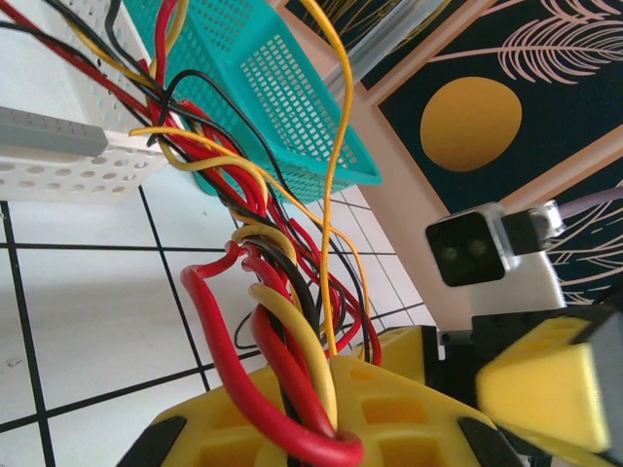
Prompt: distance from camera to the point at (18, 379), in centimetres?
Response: 19.2cm

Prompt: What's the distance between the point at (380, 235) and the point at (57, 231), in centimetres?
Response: 53.7cm

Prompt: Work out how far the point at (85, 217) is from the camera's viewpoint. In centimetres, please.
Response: 27.1cm

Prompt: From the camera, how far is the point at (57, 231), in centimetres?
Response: 25.1cm

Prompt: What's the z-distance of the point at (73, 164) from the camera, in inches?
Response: 8.9in

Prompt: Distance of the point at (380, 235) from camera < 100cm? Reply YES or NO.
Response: YES

